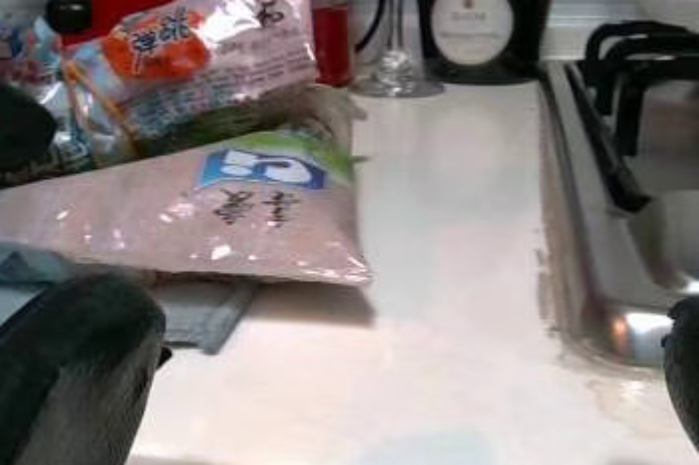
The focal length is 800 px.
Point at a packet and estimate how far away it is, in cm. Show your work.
Position in the image: (198, 70)
Endpoints: (79, 123), (310, 19)
Apparent size = sqrt((310 - 79)^2 + (123 - 19)^2) = 253 px
Physical size: about 6.9 cm
Distance from the camera = focal length * physical size / apparent size = 800 * 6.9 / 253 = 21.8 cm
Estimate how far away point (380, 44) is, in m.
0.55
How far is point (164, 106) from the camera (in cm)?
21.7
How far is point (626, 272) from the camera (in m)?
0.18
